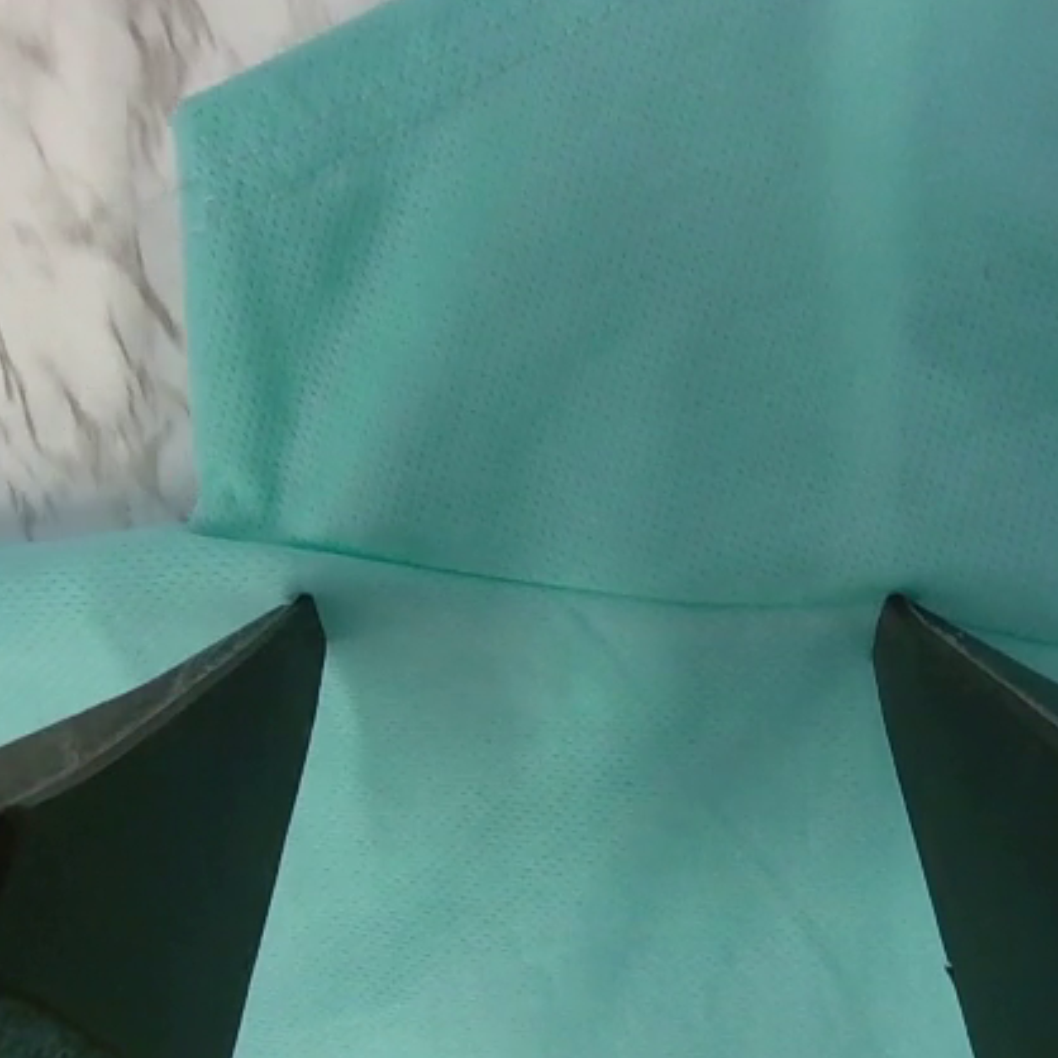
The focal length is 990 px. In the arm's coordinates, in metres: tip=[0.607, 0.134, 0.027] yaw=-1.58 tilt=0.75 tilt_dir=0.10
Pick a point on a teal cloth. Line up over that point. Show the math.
Teal cloth: pixel (750, 261)
Going straight down, the gripper lands at: (599, 621)
Error right in the image ~ 0.023 m
Error up in the image ~ 0.054 m
Image right, in the arm's axes = (cos(yaw), sin(yaw)) = (cos(-1.58), sin(-1.58)) = (-0.009, -1.000)
Image up, in the arm's axes = (-sin(yaw), cos(yaw)) = (1.000, -0.009)
Move = error right * image right + error up * image up = 0.023 * (-0.009, -1.000) + 0.054 * (1.000, -0.009) = (0.054, -0.023) m
Goal = tip + move = (0.607, 0.134) + (0.054, -0.023) = (0.661, 0.111) m
Distance to move = sqrt(0.054**2 + (-0.023)**2) = 0.059 m
Lined up before the move (within 0.02 m)? 0.059 >= 0.02, so no
